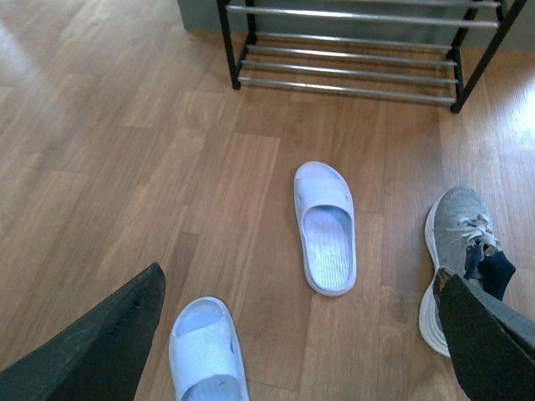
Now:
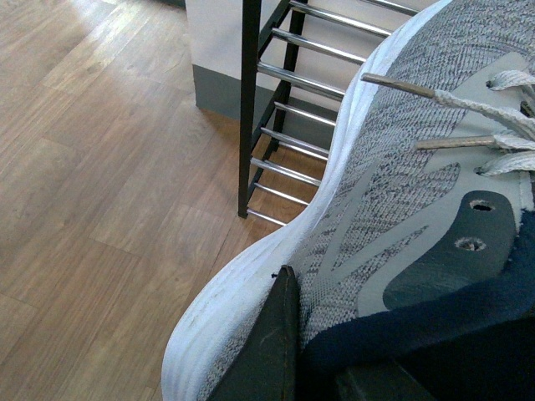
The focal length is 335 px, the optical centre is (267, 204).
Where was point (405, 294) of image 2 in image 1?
on the gripper
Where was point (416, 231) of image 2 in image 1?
moved
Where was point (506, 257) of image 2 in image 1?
on the gripper
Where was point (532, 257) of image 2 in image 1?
on the gripper
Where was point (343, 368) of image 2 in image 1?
on the gripper
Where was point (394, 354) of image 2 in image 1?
on the gripper
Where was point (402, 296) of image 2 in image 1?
on the gripper
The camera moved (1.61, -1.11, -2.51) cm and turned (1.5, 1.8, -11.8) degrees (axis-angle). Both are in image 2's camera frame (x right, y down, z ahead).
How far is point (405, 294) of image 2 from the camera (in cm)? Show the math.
In image 1: it moves with the camera, so can't triangulate
Depth by eye: about 6.7 cm
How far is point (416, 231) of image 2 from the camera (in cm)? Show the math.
In image 1: it moved, so can't triangulate
Depth by eye: about 7.6 cm
